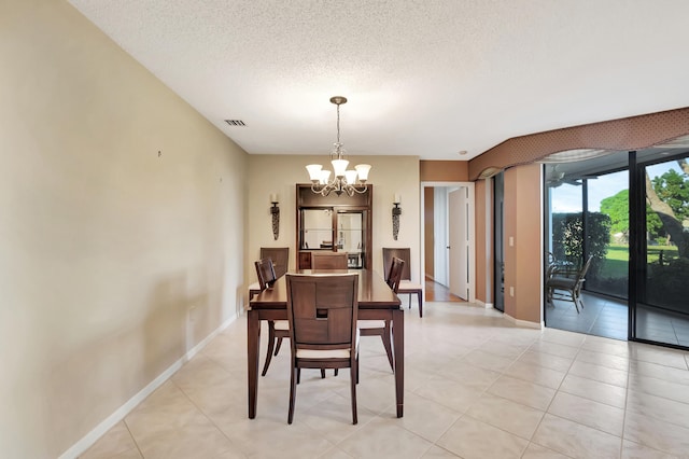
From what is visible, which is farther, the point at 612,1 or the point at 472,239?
the point at 472,239

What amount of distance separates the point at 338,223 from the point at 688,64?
12.8ft

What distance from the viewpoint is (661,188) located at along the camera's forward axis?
128 inches

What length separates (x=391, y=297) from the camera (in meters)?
2.17

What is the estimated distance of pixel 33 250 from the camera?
1.45 metres

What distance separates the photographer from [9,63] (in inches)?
53.3

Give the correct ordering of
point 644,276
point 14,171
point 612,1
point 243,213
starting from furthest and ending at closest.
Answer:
point 243,213, point 644,276, point 612,1, point 14,171

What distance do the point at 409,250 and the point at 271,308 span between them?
3.26 meters

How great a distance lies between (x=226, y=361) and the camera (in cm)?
292

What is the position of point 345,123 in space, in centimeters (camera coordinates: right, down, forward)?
(1, -124, 351)

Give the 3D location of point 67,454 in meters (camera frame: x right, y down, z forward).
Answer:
(-1.49, 1.21, 1.61)

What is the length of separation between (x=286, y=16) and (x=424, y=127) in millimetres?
2314

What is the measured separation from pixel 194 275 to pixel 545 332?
4.22 meters

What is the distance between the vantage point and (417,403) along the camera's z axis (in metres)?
2.20

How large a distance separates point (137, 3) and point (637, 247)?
16.4 ft

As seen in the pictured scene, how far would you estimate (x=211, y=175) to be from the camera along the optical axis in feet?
11.4

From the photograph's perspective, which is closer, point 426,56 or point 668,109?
point 426,56

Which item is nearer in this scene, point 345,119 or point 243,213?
point 345,119

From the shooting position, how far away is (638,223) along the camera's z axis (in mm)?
3387

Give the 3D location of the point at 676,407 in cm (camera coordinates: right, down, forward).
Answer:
(236, 127, 214)

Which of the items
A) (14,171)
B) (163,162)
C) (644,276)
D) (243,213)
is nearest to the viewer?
(14,171)

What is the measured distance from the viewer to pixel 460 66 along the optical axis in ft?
7.38

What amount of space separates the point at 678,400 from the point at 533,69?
2701mm
